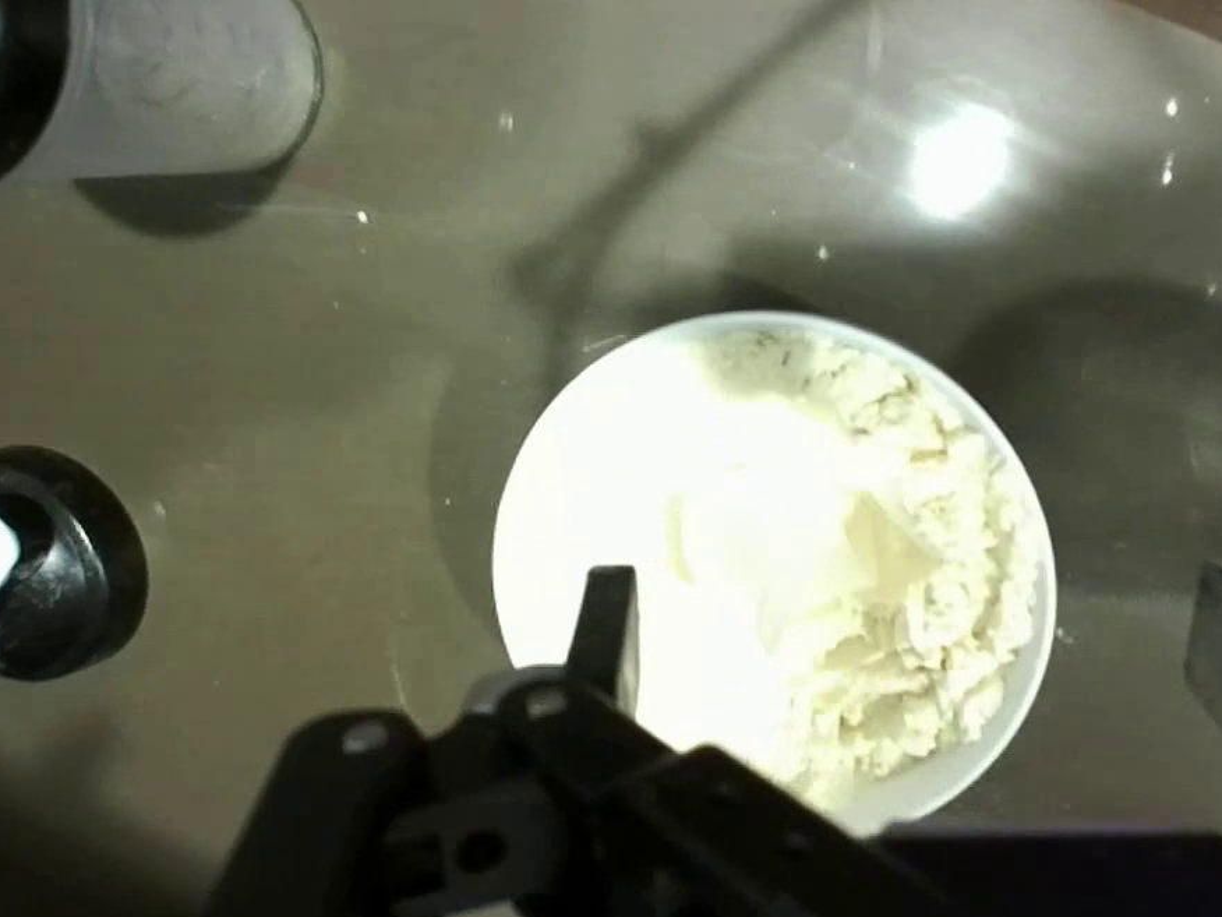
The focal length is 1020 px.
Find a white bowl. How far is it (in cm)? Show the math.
Position in the image: (1039, 614)
Edges: (534, 426), (1046, 669)
Size in pixels = √((1046 - 534)² + (669 - 426)²) = 567 px
Physical size ≈ 15.9 cm
Depth = focal length · physical size / size in pixels = 1020 · 15.9 / 567 = 28.6 cm
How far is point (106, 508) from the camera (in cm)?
40.3
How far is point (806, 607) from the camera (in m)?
0.294
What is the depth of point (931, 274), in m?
0.331
